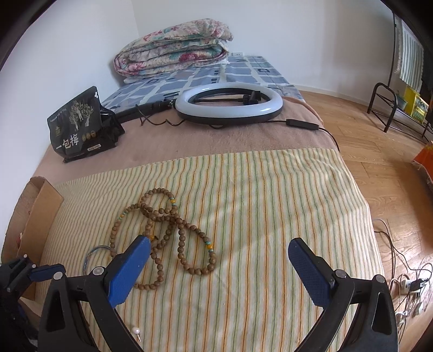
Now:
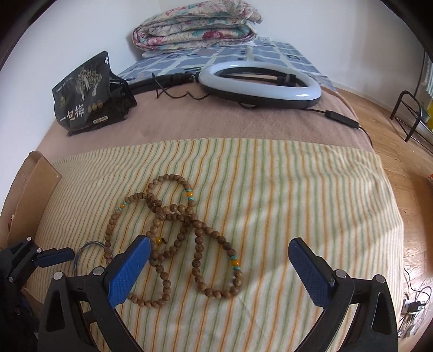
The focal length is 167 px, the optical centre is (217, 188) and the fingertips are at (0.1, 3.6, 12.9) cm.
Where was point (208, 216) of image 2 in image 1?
[188, 215]
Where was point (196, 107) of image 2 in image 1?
[175, 131]
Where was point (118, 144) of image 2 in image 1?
[113, 168]
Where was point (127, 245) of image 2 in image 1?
[128, 245]
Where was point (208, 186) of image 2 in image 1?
[186, 194]
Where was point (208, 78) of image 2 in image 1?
[183, 106]
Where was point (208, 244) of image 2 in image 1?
[189, 235]
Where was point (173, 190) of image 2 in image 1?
[160, 200]
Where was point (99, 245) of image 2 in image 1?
[105, 248]
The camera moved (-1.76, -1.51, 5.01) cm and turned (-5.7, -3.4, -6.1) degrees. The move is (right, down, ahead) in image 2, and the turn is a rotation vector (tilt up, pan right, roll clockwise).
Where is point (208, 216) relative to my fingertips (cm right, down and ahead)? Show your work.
Match in image 1: (188, 215)
Lens distortion: small
Without the rotation = (188, 215) rotated by (5.7, 3.4, 6.1) degrees = (197, 195)
Shift in y = 195 - 216 = -21 px
Pixels from centre = 195 - 188 = 7 px
Depth = (focal length * move down - pixels from centre * move ahead) / shift = (167 * (-1.51) - 7 * 5.01) / (-21) = (-252.17 - 35.07) / (-21) = -287.24 / (-21) = 13.7 cm
Right of the camera = (x - centre x) * depth / focal length = (208 - 217) * 13.7 / 167 = -0.7 cm
Down from the camera = (y - centre y) * depth / focal length = (216 - 188) * 13.7 / 167 = 2.3 cm
From the fingertips = (right, down, depth) - fingertips = (-0.7, 2.3, 13.7) - (0.1, 3.6, 12.9) = (-0.8, -1.3, 0.8) cm
Between the fingers? maybe
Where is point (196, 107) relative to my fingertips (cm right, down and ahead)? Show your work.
Match in image 1: (175, 131)
Lens distortion: small
Without the rotation = (175, 131) rotated by (5.7, 3.4, 6.1) degrees = (191, 109)
Shift in x = 191 - 196 = -5 px, too small to triangulate
Estimated depth ~ 25.6 cm
Right of the camera ~ -3.6 cm
Down from the camera ~ -13.6 cm
From the fingertips = (right, down, depth) - fingertips = (-3.6, -13.6, 25.6) - (0.1, 3.6, 12.9) = (-3.7, -17.2, 12.7) cm
Between the fingers? no
